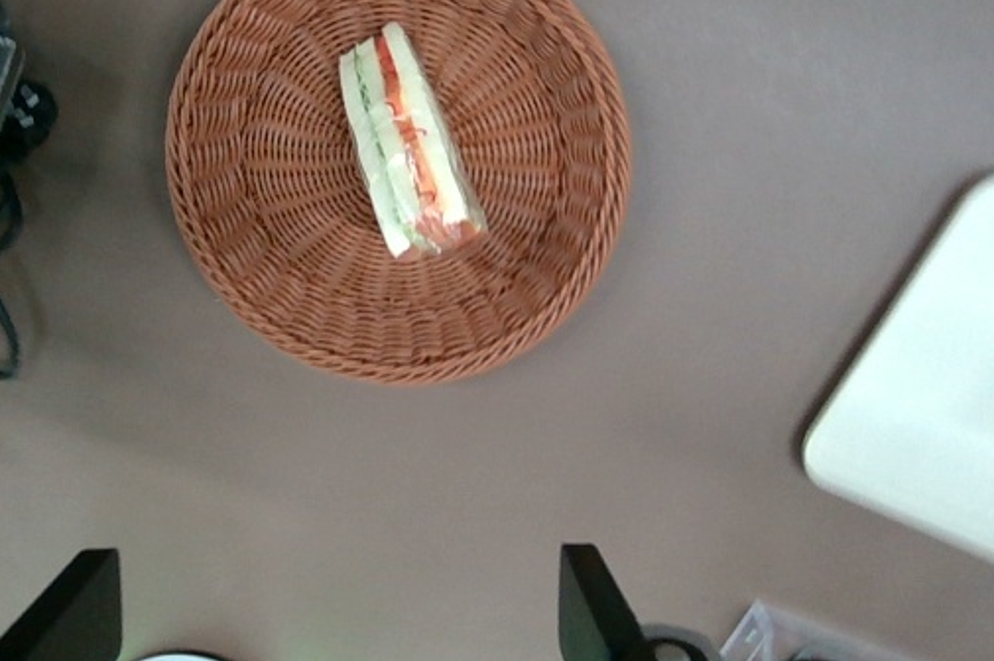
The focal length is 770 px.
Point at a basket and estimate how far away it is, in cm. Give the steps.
Pixel: (270, 201)
Edge pixels: (168, 153), (628, 153)
Size in the image = 628 − 168 = 460 px
Real size ≈ 28.9 cm
Distance = focal length × real size / size in the image = 770 × 28.9 / 460 = 48.4 cm
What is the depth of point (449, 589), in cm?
64.0
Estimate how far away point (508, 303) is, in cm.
53.0
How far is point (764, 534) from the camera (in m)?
0.617
